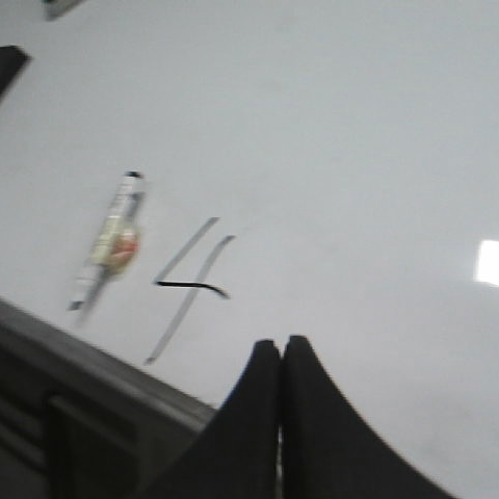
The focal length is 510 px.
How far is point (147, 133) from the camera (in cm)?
50.9
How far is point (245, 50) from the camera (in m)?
0.51
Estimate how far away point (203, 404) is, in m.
0.34
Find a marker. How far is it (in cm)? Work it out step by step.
Location: (116, 244)
Opposite edges: (89, 302), (143, 183)
Size in pixels = sqrt((143 - 89)^2 + (302 - 183)^2) = 131 px
Actual size ≈ 11.5 cm
Distance from the camera = focal length * actual size / size in pixels = 510 * 11.5 / 131 = 44.8 cm
